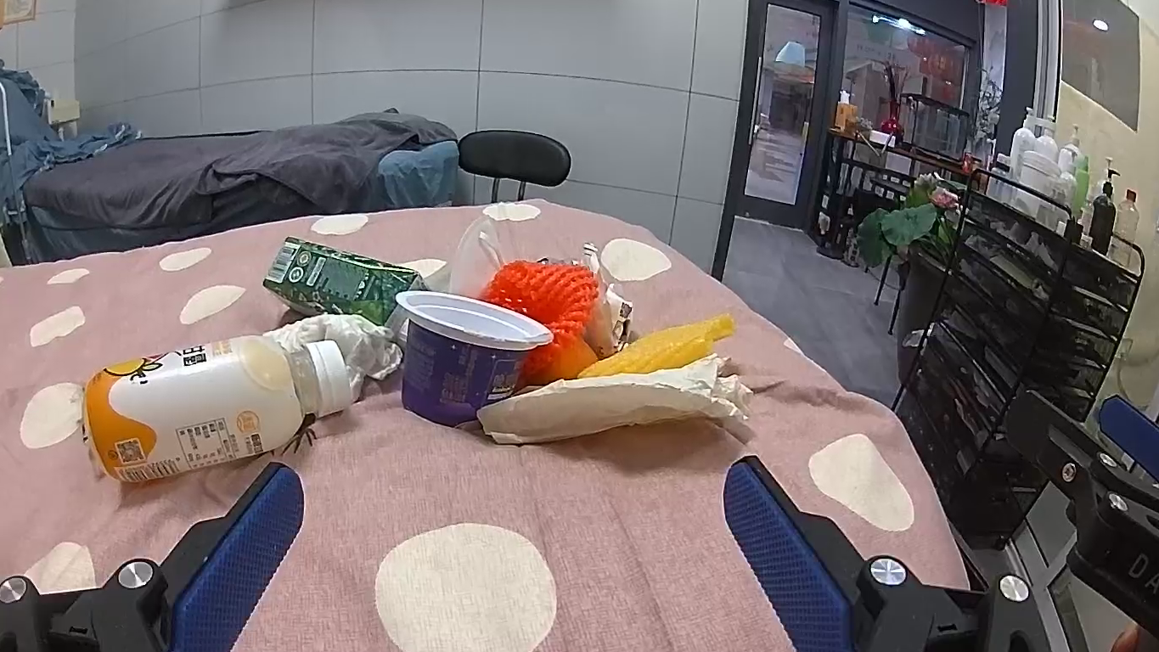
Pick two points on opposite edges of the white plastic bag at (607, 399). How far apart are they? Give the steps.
Physical size ~ 13.9 cm
Opposite edges: (487, 406), (751, 392)
Apparent size = sqrt((751 - 487)**2 + (406 - 392)**2) = 264 px
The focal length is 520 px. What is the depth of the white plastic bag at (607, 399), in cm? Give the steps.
Distance from the camera = focal length * physical size / apparent size = 520 * 13.9 / 264 = 27.4 cm
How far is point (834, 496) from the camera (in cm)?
20.0
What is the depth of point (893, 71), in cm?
326.0
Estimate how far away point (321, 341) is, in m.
0.27
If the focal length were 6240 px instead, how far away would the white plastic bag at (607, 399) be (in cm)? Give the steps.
Distance from the camera = focal length * physical size / apparent size = 6240 * 13.9 / 264 = 328.5 cm
